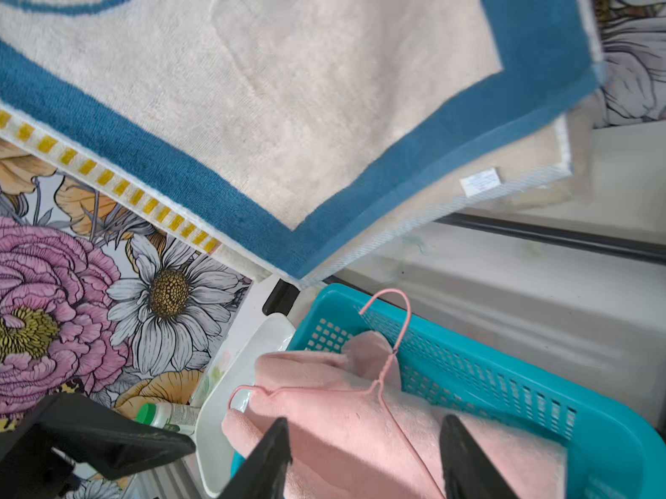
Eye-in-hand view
How much left-right adjustment before the fingers are lined up with the basket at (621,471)? (in centimetres) Right: 17.6 centimetres.
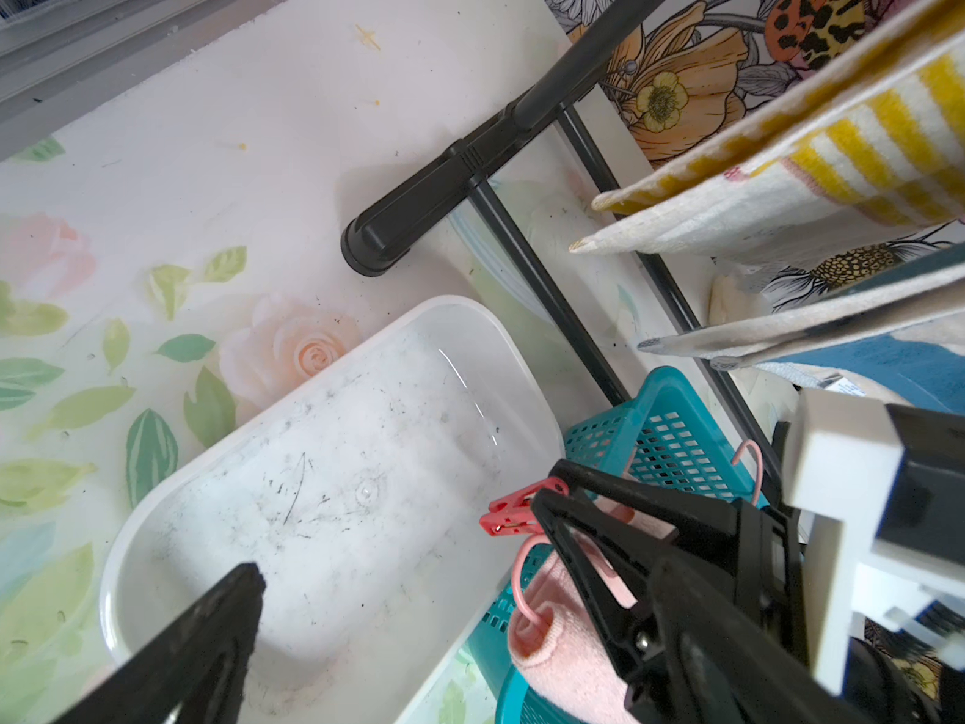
How much left-right adjustment before the fingers are lined up with the teal basket at (657,436)? (in centimetres) Right: 16.7 centimetres.
